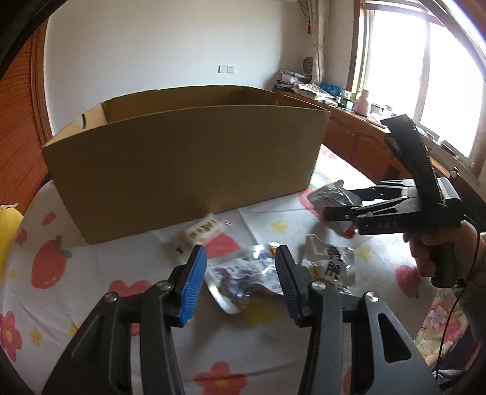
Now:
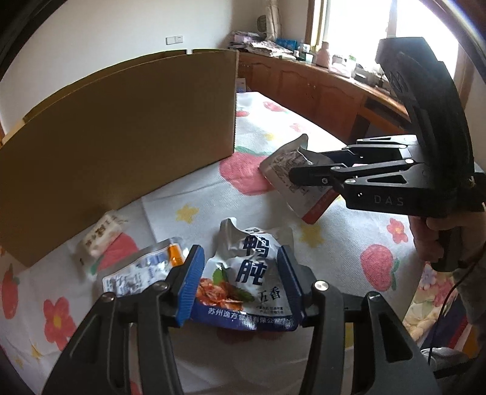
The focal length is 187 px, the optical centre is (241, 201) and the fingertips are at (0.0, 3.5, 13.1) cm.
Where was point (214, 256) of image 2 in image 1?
[303, 259]
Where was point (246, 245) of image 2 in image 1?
[329, 253]
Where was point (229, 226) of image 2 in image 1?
[314, 239]
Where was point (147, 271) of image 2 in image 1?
[259, 263]
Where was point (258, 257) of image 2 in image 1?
[337, 261]
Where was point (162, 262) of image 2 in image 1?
[268, 258]
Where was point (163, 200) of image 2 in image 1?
[259, 214]
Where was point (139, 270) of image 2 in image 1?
[249, 262]
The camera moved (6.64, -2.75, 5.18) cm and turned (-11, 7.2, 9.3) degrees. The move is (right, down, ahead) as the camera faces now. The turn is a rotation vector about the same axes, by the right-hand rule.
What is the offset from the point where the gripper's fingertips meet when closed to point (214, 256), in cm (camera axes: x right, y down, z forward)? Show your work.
In image 1: (303, 259)
Lens distortion: too large to triangulate
Depth by eye ≈ 12.6 cm
Right of the camera = (x - centre x) × depth / focal length = (214 - 241) × 12.6 / 187 = -1.8 cm
Down from the camera = (y - centre y) × depth / focal length = (256 - 201) × 12.6 / 187 = 3.7 cm
From the fingertips = (right, down, depth) - fingertips = (-1.8, 3.7, 12.6) - (0.0, 3.5, 13.1) = (-1.8, 0.2, -0.5) cm
Between the fingers? yes
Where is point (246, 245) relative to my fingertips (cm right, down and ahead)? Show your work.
In image 1: (329, 253)
Lens distortion: too large to triangulate
Depth by eye ≈ 12.3 cm
Right of the camera = (x - centre x) × depth / focal length = (246 - 241) × 12.3 / 187 = 0.3 cm
Down from the camera = (y - centre y) × depth / focal length = (245 - 201) × 12.3 / 187 = 2.9 cm
From the fingertips = (right, down, depth) - fingertips = (0.3, 2.9, 12.3) - (0.0, 3.5, 13.1) = (0.3, -0.6, -0.8) cm
Between the fingers? yes
